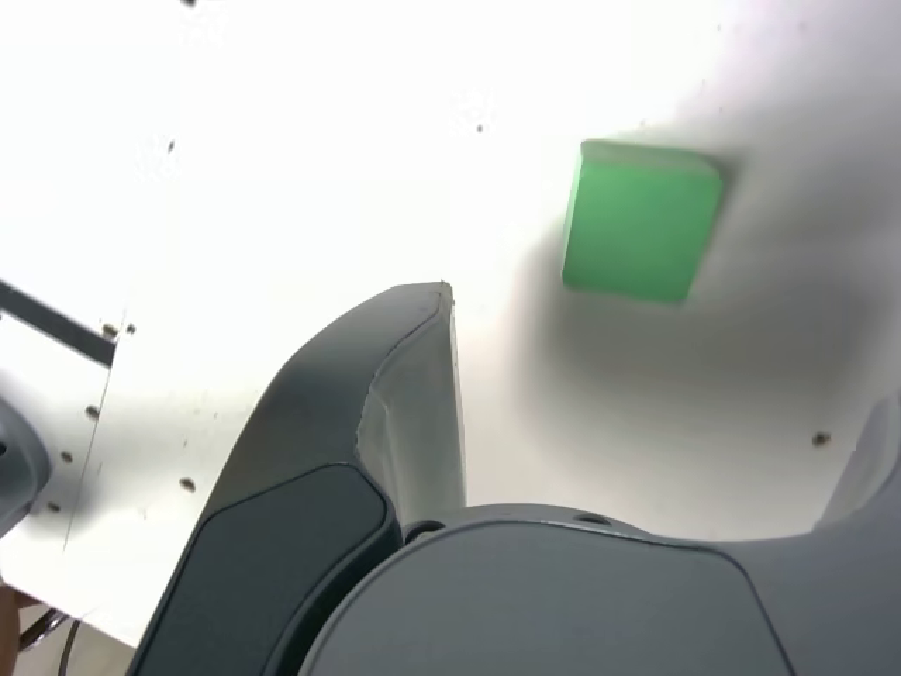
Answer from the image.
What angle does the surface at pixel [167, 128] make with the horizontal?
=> 0 degrees
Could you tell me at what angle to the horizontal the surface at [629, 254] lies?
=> 2 degrees
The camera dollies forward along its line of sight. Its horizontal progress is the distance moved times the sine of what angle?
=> 31 degrees
